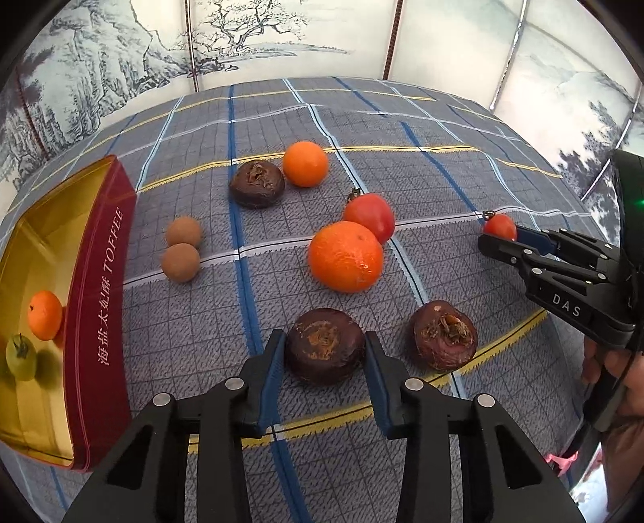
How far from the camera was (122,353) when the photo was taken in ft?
0.361

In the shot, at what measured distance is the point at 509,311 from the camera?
144mm

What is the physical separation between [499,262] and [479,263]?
2.4cm

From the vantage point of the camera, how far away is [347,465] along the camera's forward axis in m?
0.094

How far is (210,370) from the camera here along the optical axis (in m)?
0.114

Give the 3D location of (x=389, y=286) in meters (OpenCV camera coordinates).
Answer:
(0.041, 0.009, 0.150)

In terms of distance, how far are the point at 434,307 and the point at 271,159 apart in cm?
18.7

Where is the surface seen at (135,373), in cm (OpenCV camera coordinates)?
(-11.1, 6.0, 10.6)

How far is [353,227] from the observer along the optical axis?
128mm

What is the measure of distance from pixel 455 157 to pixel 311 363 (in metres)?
0.284

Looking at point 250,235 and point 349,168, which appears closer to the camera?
point 250,235

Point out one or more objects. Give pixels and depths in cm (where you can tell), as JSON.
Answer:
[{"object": "larger red tomato", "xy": [370, 216], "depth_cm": 14.5}, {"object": "dark brown water chestnut", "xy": [325, 345]}, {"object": "green tomato", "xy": [21, 357]}]

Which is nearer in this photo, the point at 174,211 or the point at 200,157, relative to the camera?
the point at 174,211

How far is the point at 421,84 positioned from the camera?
0.524m

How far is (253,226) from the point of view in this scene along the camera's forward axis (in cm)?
16.6

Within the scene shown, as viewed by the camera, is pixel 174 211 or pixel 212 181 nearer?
pixel 174 211

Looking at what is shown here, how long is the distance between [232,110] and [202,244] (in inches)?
9.57

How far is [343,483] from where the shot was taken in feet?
0.289
